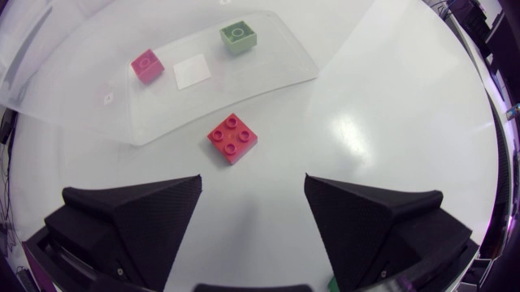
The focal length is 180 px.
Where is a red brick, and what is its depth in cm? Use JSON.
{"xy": [233, 139], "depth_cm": 15.6}
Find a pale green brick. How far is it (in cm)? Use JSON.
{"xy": [238, 36], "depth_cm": 18.7}
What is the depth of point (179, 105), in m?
0.189
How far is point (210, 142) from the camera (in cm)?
17.6
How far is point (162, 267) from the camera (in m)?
0.062
